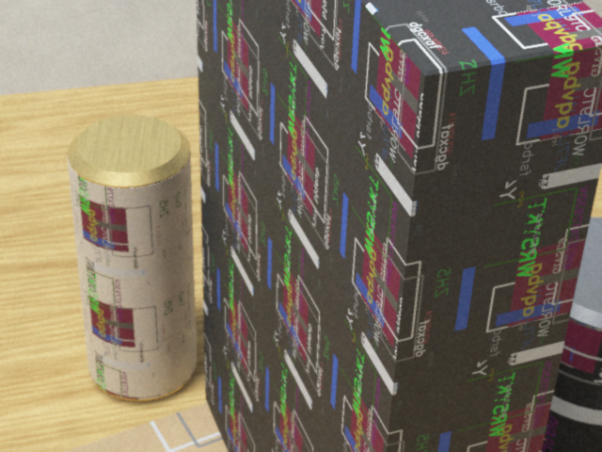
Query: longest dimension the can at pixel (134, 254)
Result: Approx. 13.8 cm
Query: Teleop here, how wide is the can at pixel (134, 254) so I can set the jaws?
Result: Approx. 5.2 cm
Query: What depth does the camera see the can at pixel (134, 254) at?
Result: Approx. 55.1 cm
